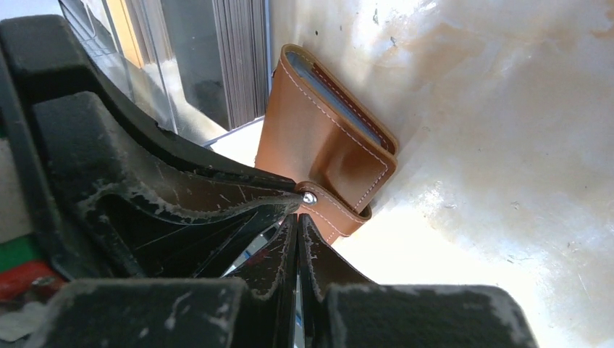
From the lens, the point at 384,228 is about 17 cm away.
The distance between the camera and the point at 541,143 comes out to 10 cm.
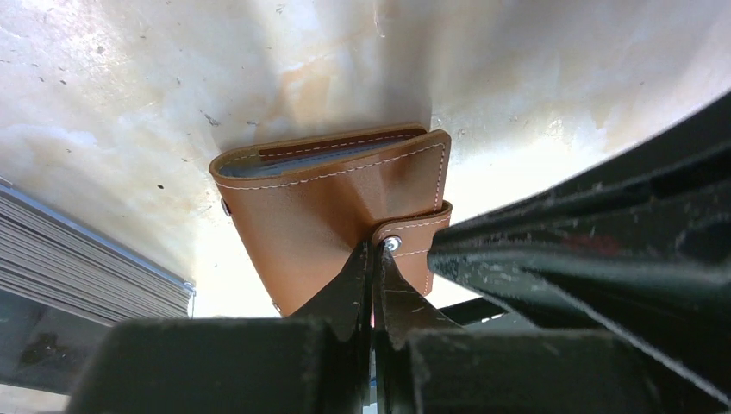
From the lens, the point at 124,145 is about 11 cm away.
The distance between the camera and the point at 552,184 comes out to 17 cm.
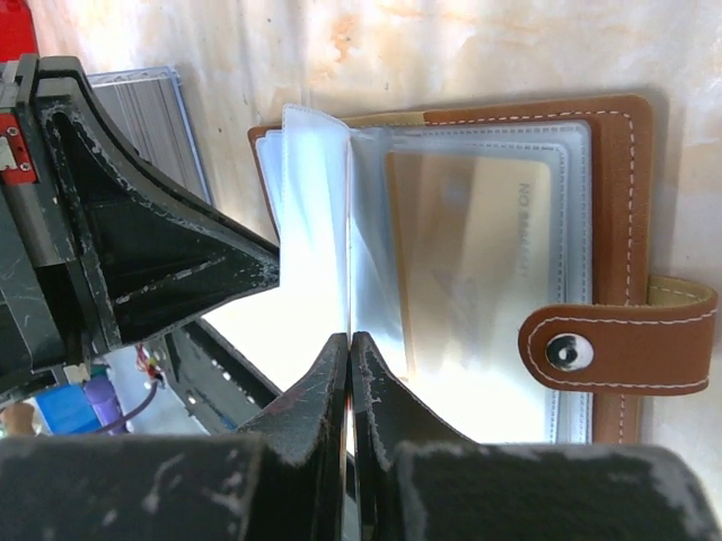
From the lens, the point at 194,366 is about 43 cm away.
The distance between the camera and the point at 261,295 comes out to 28 cm.
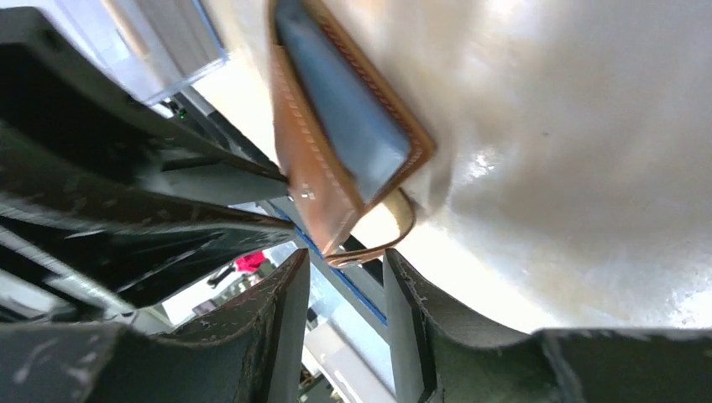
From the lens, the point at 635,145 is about 7 cm away.
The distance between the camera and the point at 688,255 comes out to 7 cm.
